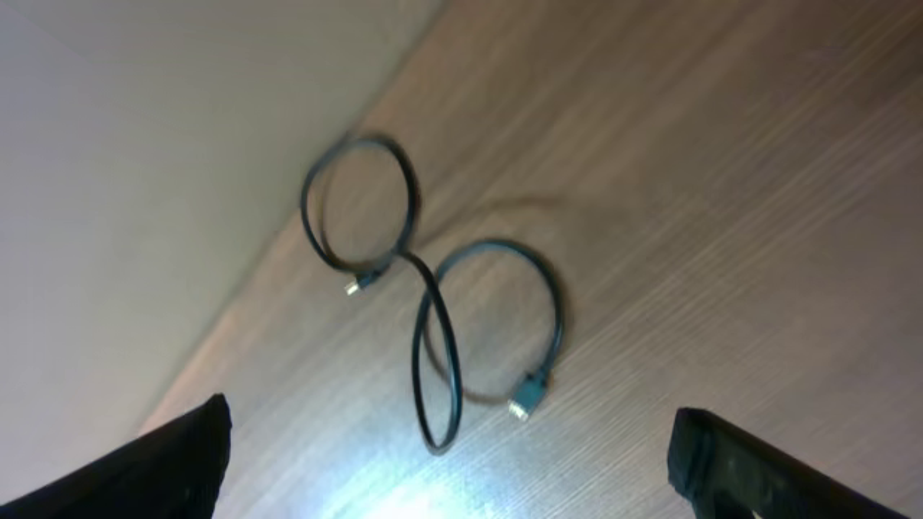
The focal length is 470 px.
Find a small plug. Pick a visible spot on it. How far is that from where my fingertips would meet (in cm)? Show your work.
Where the fingertips would meet: pixel (455, 430), depth ≈ 9.5 cm
Small plug: pixel (534, 387), depth ≈ 28.0 cm
Forward = object depth − fingertip depth = 28.0 − 9.5 = 18.5 cm
Right of the fingertips ≈ 4.7 cm
Down from the fingertips ≈ 4.2 cm
Total distance = √(forward² + right² + down²) = √(18.5² + 4.7² + 4.2²) = 19.5 cm
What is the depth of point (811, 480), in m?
0.064
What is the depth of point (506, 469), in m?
0.285
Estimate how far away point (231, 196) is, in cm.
36.9
